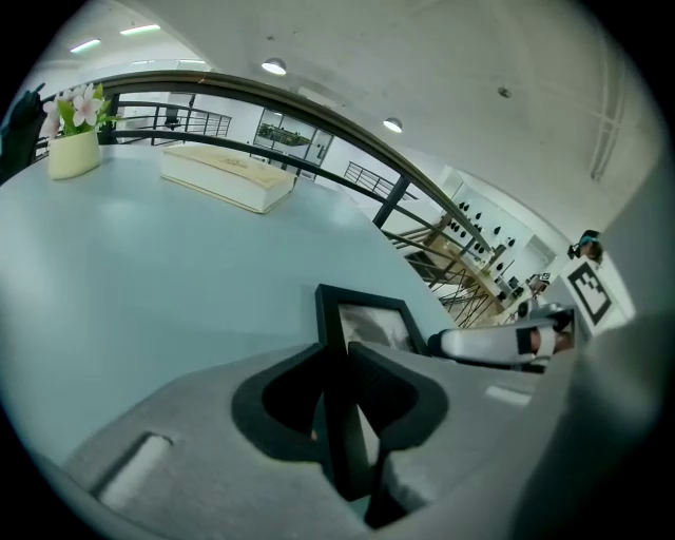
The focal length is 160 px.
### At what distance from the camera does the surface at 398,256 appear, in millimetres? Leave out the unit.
327

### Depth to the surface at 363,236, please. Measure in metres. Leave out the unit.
0.319

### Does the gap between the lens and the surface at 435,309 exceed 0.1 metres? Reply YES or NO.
YES

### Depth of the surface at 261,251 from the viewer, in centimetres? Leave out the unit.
15.7

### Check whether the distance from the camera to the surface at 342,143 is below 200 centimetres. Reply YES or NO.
NO

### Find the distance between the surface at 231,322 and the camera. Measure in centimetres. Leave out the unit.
9.3

